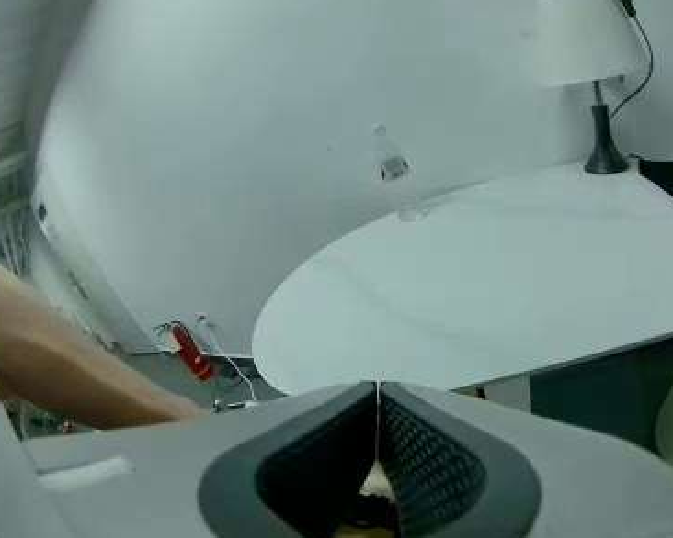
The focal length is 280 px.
the lamp seen at (593, 41) to the spot at pixel (236, 83) straight line: 90.0 centimetres
the spot at pixel (427, 76) to the spot at pixel (398, 72) straight line: 7.2 centimetres
the spot at pixel (271, 226) to the spot at pixel (390, 256) straight line: 60.5 centimetres
the spot at pixel (405, 79) to the spot at pixel (260, 63) straight line: 42.8 centimetres
estimated depth of the lamp seen at (593, 41): 24.5 centimetres
nearer item, the spot at pixel (260, 63) vs the spot at pixel (398, 72): the spot at pixel (398, 72)
sensor-to-spot at pixel (236, 83) distance: 75.0 centimetres
the spot at pixel (405, 79) vs the spot at pixel (271, 226) nearer: the spot at pixel (405, 79)
